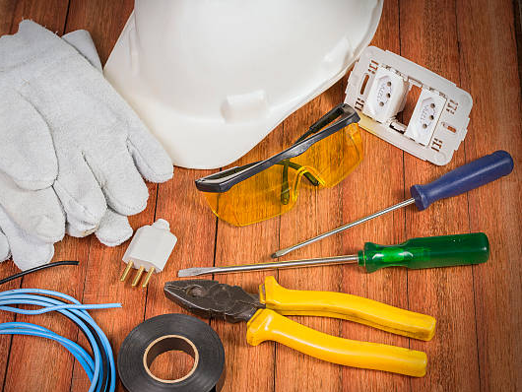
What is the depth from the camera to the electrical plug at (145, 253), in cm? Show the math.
Edges: (165, 219), (131, 286)
Real size across the view ~ 6.2 cm
Apparent size = sqrt((165 - 131)**2 + (286 - 219)**2) = 75 px
Focal length ~ 960 px
Distance from the camera = focal length * real size / apparent size = 960 * 6.2 / 75 = 79.4 cm
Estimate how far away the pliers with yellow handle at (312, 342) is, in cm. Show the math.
Edges: (169, 282), (430, 339)
Real size across the view ~ 21.0 cm
Apparent size = sqrt((430 - 169)**2 + (339 - 282)**2) = 267 px
Distance from the camera = focal length * real size / apparent size = 960 * 21.0 / 267 = 75.5 cm
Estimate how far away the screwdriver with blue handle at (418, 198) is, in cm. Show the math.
Edges: (279, 257), (512, 158)
Real size across the view ~ 21.6 cm
Apparent size = sqrt((512 - 279)**2 + (257 - 158)**2) = 253 px
Distance from the camera = focal length * real size / apparent size = 960 * 21.6 / 253 = 82.0 cm
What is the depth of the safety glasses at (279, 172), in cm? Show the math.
Edges: (211, 211), (361, 131)
Real size across the view ~ 14.4 cm
Apparent size = sqrt((361 - 211)**2 + (211 - 131)**2) = 170 px
Distance from the camera = focal length * real size / apparent size = 960 * 14.4 / 170 = 81.3 cm
